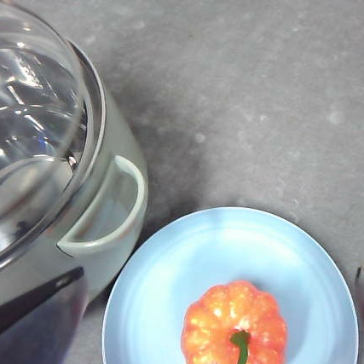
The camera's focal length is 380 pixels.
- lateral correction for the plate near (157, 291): 5.7 centimetres left
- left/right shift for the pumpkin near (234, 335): 0.9 centimetres right
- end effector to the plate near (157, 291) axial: 17.5 centimetres
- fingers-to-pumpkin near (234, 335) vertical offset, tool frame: 11.0 centimetres down
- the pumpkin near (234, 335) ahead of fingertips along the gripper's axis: 10.1 centimetres
